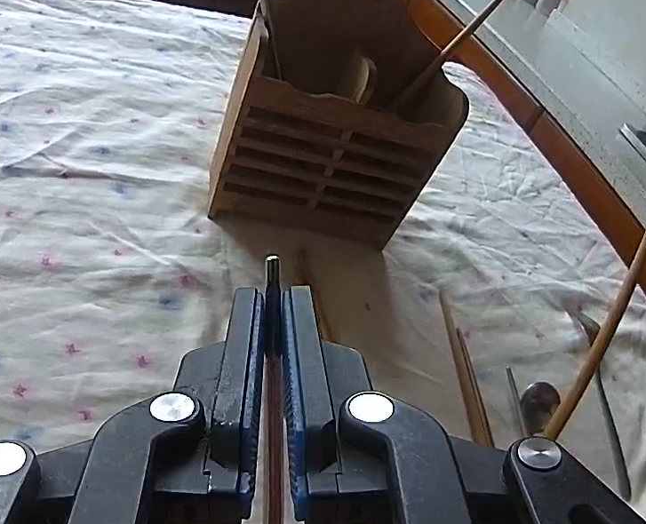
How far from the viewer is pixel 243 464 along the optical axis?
7.5 centimetres

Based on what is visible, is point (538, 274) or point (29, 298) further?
point (538, 274)

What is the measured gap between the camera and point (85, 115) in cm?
39.2

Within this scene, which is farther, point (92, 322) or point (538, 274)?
point (538, 274)

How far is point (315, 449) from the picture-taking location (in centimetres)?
7.4

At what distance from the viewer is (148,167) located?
1.265 ft

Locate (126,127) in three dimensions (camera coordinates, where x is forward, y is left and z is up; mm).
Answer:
(404, 155, 104)

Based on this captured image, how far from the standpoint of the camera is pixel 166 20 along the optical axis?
53.2cm

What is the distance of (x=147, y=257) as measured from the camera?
330mm

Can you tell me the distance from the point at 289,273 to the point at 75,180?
16.1 cm

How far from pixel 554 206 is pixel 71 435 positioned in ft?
1.753

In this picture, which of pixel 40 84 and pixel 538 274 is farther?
pixel 538 274

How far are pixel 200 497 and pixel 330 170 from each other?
30.9cm

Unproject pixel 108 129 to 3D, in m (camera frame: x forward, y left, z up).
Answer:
(0.394, 0.166, 0.100)

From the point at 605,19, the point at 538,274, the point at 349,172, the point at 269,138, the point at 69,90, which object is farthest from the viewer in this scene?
the point at 605,19

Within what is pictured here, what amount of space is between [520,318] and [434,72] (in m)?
0.209

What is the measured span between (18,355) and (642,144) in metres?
0.787

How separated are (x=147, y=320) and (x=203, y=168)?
15.2cm

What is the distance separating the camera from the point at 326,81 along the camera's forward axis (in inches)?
14.40

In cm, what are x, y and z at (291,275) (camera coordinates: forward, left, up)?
(37.1, 2.1, -0.9)

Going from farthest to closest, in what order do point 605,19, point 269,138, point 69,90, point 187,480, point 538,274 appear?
point 605,19, point 538,274, point 69,90, point 269,138, point 187,480

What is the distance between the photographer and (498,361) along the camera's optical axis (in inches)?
15.35

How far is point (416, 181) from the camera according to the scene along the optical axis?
37.9 centimetres
